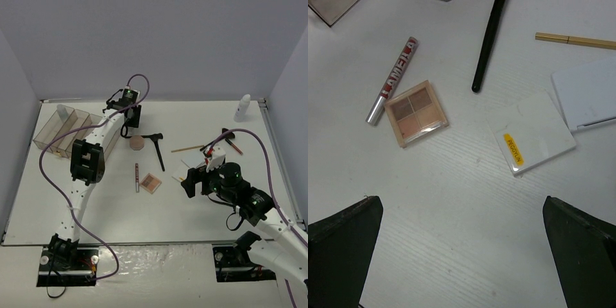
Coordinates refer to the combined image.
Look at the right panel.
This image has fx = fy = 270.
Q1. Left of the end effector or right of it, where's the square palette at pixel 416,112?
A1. left

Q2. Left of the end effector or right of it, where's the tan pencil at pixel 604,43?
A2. right

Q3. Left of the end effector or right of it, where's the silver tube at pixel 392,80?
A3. left

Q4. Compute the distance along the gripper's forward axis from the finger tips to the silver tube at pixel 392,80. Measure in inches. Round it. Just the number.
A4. 9

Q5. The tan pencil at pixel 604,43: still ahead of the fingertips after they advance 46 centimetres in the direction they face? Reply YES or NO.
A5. NO

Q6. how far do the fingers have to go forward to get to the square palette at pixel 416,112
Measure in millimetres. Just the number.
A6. 194

